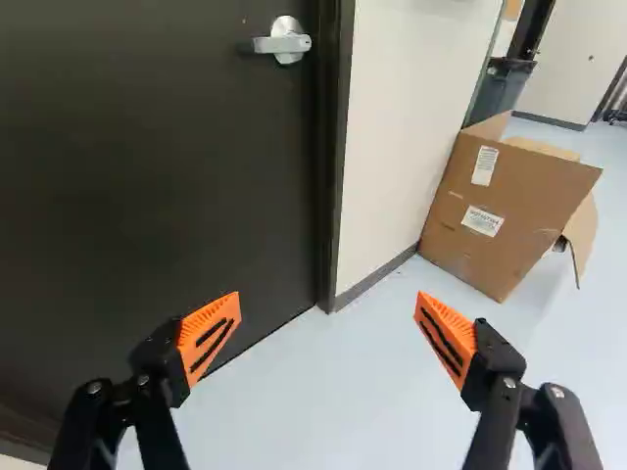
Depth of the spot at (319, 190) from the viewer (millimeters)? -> ~725 mm
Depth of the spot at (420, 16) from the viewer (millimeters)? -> ~566 mm
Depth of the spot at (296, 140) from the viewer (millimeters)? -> ~619 mm
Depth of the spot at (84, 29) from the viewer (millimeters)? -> ~322 mm
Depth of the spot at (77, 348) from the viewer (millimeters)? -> ~548 mm
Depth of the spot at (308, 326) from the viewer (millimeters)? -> ~1024 mm
